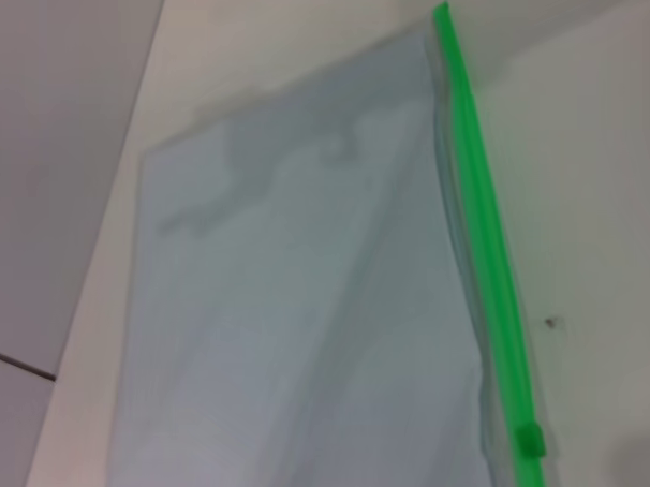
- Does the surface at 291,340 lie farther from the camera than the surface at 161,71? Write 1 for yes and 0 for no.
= 0
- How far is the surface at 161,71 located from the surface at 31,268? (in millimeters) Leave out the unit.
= 193
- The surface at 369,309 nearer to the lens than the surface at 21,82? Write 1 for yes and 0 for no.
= 1
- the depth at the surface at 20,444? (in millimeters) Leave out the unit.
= 444
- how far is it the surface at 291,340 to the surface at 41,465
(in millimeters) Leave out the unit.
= 215
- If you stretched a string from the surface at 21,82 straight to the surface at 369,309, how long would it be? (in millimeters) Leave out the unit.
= 334
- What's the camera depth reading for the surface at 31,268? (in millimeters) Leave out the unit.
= 474
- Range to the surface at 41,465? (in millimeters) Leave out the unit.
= 443
